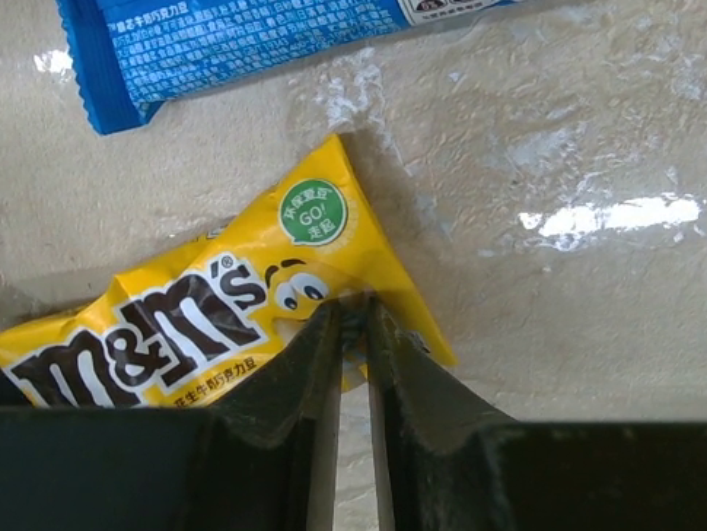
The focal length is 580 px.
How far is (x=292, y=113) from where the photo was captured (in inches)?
5.69

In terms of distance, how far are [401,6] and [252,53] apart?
0.112ft

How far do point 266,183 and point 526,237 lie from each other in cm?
6.9

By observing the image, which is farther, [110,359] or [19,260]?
[19,260]

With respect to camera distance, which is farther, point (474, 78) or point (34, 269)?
point (34, 269)

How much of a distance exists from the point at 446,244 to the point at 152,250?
8.4 centimetres

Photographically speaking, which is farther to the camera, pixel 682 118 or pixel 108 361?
pixel 108 361

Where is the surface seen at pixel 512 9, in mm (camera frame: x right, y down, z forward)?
(36, -58, 127)

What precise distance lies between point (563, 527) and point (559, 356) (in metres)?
0.127

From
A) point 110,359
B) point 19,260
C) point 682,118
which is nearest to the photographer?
point 682,118

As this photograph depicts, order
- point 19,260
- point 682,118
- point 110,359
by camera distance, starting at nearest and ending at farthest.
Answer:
1. point 682,118
2. point 110,359
3. point 19,260

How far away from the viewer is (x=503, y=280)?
15.1 centimetres

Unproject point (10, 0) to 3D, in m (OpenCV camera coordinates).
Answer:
(-0.089, -0.069, 0.146)

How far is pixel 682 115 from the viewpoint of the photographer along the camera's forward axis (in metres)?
0.129

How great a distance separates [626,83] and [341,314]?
0.086 m

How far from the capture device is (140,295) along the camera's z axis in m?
0.150

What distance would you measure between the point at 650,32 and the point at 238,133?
3.97 inches

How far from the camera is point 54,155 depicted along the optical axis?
0.160 meters

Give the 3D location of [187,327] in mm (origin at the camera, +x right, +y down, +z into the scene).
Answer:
(-43, 16, 148)

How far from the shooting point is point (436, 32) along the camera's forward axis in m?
0.132

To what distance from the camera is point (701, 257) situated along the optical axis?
0.140 metres

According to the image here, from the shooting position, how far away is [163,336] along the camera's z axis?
0.150m

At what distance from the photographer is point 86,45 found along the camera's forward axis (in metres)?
0.129
